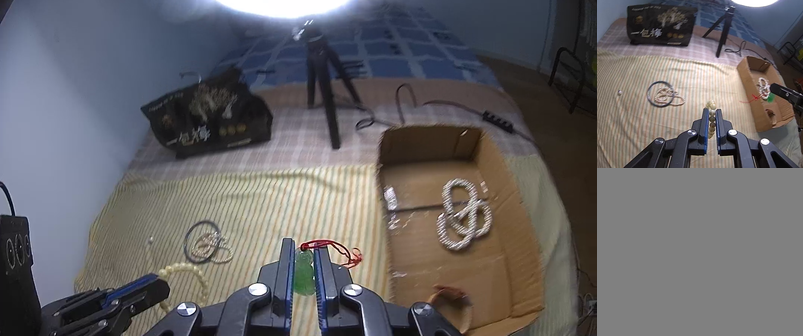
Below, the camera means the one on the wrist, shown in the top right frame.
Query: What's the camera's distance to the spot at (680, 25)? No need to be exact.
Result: Estimated at 30cm.
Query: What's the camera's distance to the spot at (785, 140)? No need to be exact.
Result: Estimated at 26cm.
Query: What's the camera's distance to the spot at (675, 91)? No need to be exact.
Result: Estimated at 27cm.
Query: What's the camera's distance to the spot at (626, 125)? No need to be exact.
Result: Estimated at 18cm.
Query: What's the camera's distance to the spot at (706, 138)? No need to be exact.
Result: Estimated at 7cm.
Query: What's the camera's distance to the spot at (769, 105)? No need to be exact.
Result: Estimated at 33cm.
